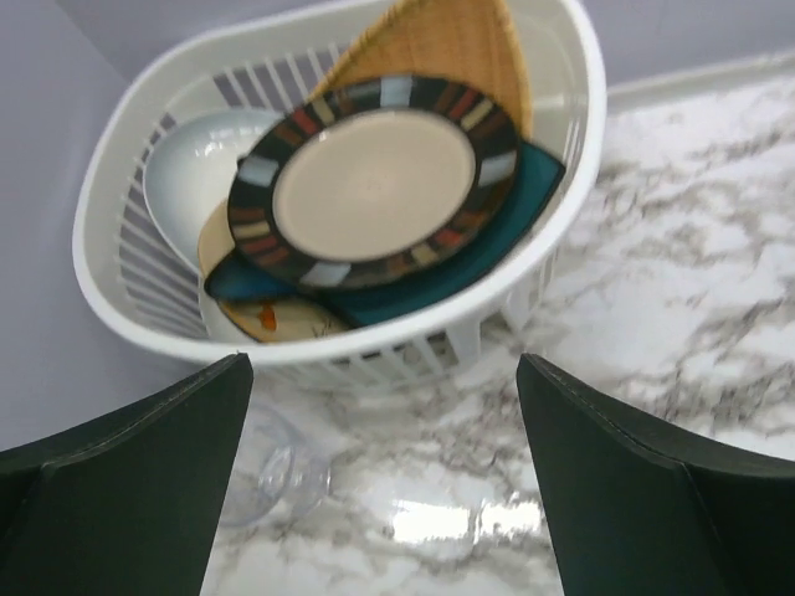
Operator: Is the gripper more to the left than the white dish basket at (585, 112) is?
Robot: yes
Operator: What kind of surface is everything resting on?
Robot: A white and grey marble-patterned surface
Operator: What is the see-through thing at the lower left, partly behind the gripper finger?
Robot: It looks like a clear cup or glass lying on its side.
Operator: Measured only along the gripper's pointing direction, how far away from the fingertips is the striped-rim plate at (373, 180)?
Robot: 0.237 m
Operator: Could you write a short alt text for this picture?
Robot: A robot gripper hovers near a white plastic basket filled with plates and other dishes.
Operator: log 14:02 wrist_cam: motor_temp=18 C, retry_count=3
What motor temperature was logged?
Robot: The logged motor temperature was 18 C.
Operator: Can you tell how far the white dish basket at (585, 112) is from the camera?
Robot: 0.305 m
